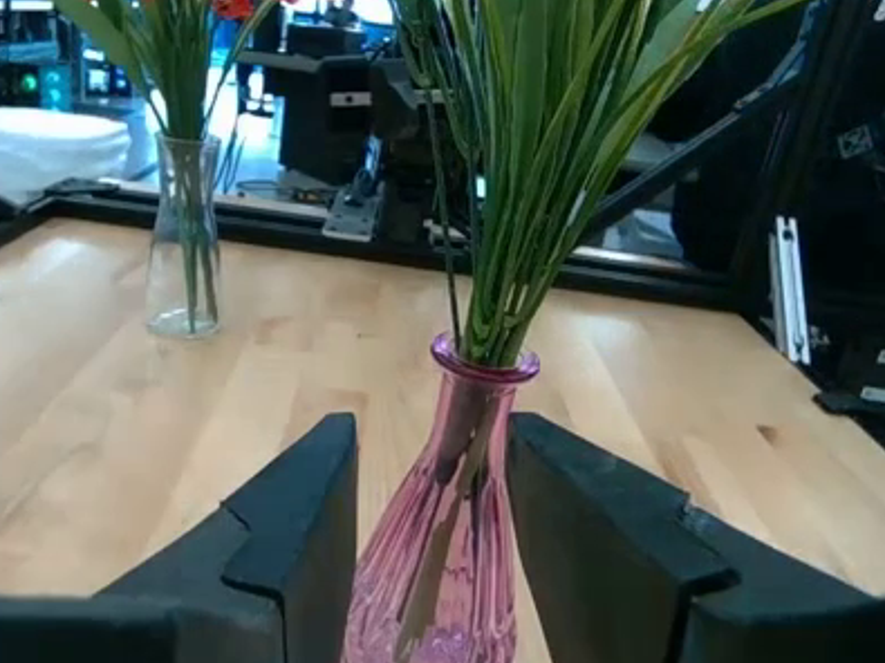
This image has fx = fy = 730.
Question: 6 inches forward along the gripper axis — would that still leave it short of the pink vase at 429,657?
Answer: nope

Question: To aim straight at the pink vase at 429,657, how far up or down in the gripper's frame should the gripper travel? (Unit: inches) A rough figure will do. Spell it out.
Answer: five inches down

